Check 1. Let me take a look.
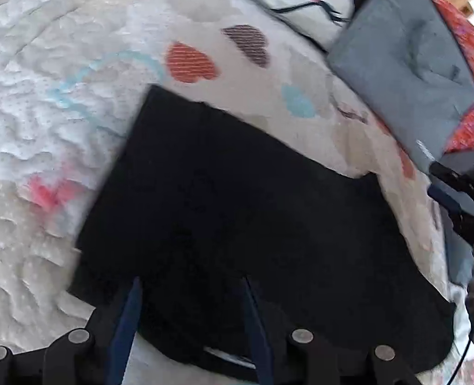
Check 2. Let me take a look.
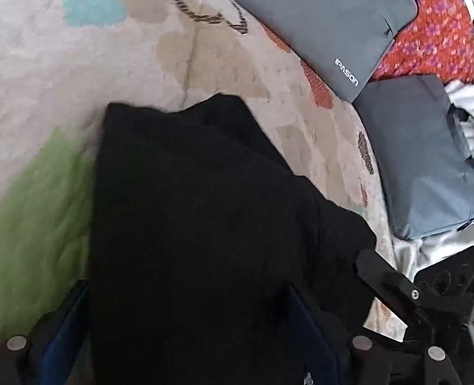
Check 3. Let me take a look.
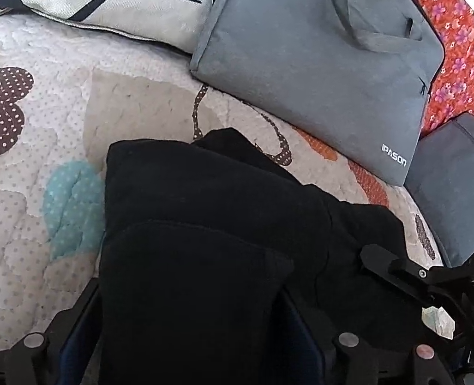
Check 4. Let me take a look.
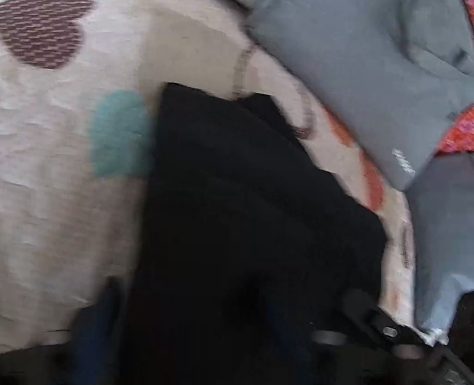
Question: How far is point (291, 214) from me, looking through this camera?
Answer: 160 millimeters from the camera.

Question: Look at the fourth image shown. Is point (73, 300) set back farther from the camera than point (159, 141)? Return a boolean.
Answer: False

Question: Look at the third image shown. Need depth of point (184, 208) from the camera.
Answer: That's 116 millimeters.

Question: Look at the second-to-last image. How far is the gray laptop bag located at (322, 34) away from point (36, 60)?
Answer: 280 millimeters or so.

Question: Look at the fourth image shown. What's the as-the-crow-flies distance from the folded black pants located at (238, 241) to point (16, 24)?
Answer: It's about 181 millimeters.

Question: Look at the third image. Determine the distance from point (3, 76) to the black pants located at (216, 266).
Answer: Approximately 189 millimeters.

